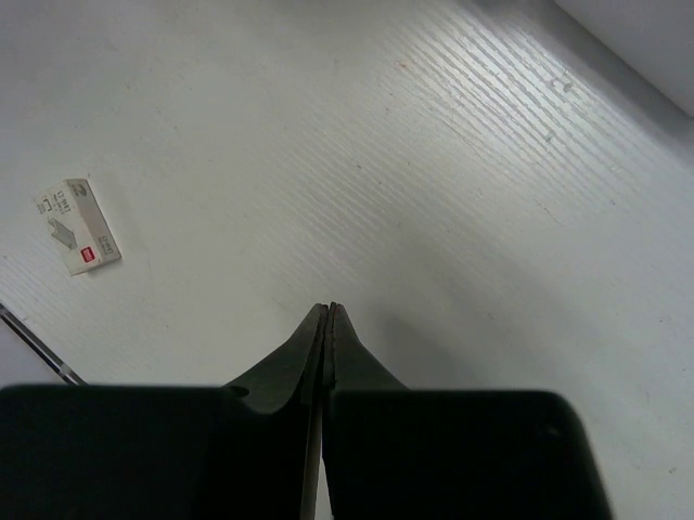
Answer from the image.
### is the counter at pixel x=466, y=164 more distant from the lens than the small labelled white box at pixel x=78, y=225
no

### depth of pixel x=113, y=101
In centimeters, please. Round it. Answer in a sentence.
The camera sees pixel x=113, y=101 at a depth of 25 cm.

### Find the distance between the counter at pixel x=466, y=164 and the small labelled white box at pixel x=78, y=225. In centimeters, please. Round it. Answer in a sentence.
The real-world distance between the counter at pixel x=466, y=164 and the small labelled white box at pixel x=78, y=225 is approximately 23 cm.

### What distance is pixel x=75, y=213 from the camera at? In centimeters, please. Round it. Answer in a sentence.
Looking through the camera, pixel x=75, y=213 is about 26 cm away.

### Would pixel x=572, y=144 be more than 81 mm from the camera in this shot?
yes

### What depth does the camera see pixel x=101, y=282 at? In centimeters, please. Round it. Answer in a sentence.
Pixel x=101, y=282 lies at roughly 28 cm from the camera.

